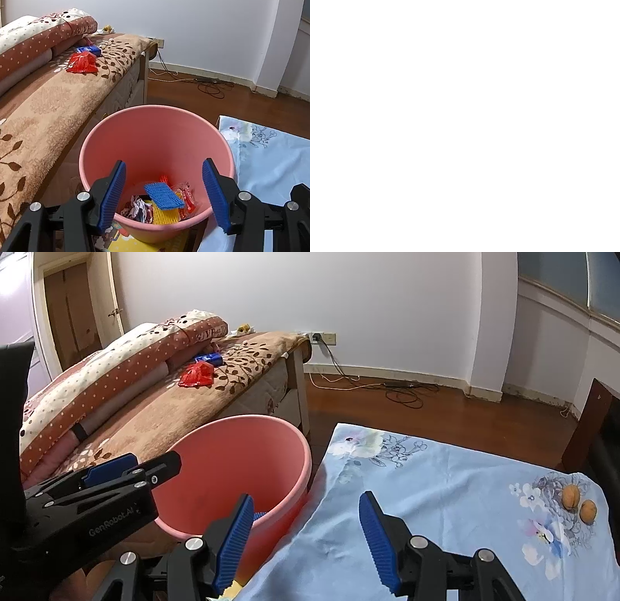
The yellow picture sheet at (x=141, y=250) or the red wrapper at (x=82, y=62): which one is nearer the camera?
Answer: The yellow picture sheet.
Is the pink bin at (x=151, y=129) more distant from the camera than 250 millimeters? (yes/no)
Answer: Yes.
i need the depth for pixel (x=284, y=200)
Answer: 215 millimeters.
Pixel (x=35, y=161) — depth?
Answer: 236 millimeters.
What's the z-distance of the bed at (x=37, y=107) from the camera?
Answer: 321 millimeters.
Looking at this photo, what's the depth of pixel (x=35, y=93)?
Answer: 349 millimeters.
